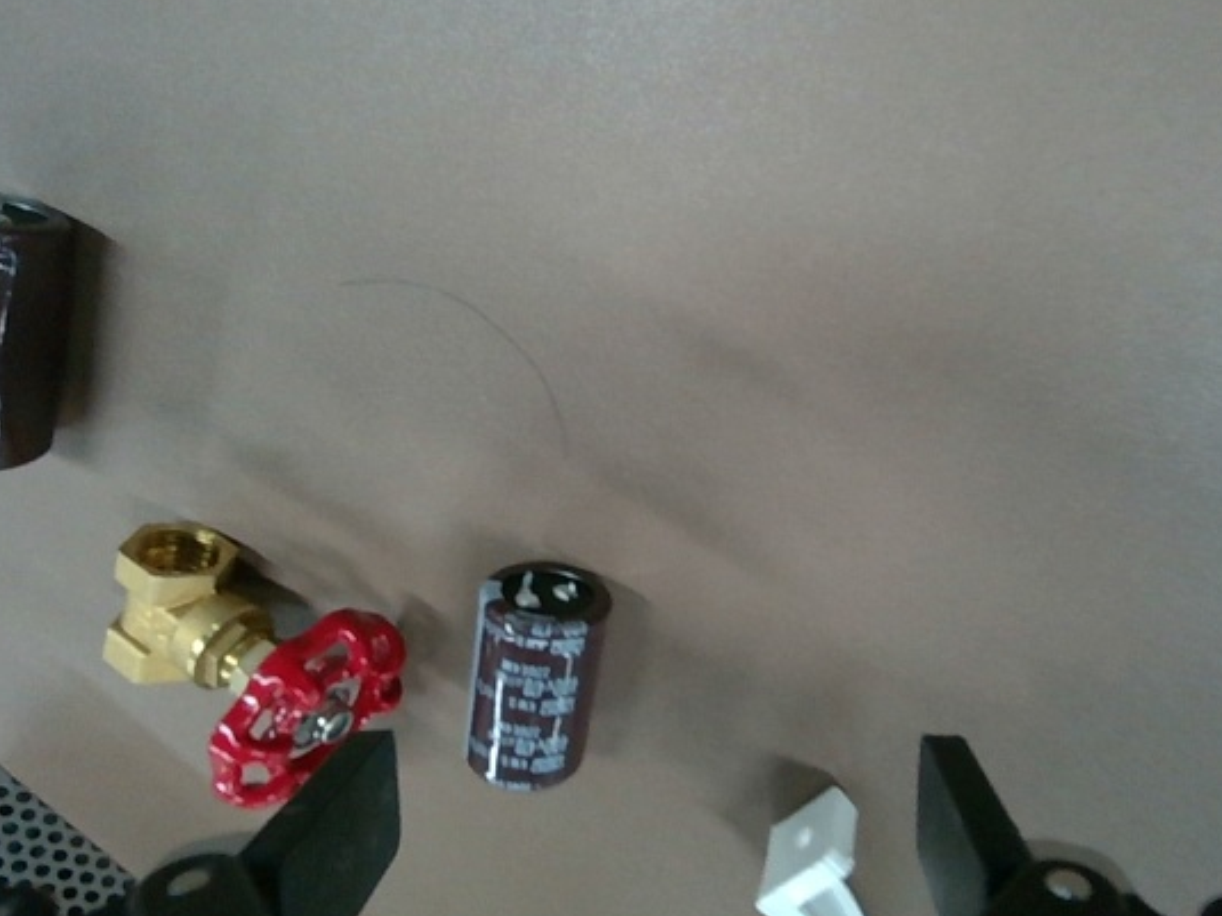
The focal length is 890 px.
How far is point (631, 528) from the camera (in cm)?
21.3
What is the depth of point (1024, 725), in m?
0.211
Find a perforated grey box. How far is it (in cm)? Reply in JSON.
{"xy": [33, 832], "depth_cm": 27.0}
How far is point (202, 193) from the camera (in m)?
0.205
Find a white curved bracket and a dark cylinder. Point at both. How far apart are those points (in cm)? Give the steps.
White curved bracket: at (814, 880), depth ~ 20.4 cm
Dark cylinder: at (17, 332), depth ~ 20.5 cm
Difference across the image ~ 22.5 cm
Depth difference = 20.5 - 20.4 = 0.1 cm
Total distance = sqrt(difference across the image**2 + depth difference**2) = sqrt(22.5**2 + 0.1**2) = 22.5 cm
